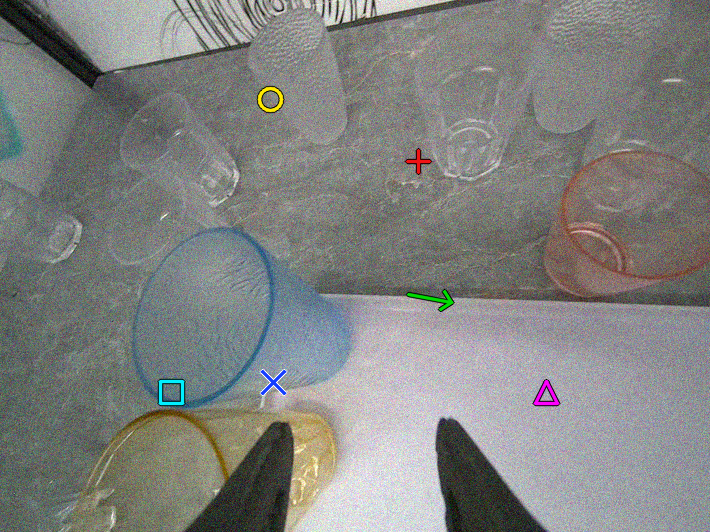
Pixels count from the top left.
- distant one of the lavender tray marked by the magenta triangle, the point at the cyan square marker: lavender tray marked by the magenta triangle
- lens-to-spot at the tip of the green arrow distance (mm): 249
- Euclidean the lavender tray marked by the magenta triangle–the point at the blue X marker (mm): 188
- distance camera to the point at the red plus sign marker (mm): 303
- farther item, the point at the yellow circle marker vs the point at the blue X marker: point at the yellow circle marker
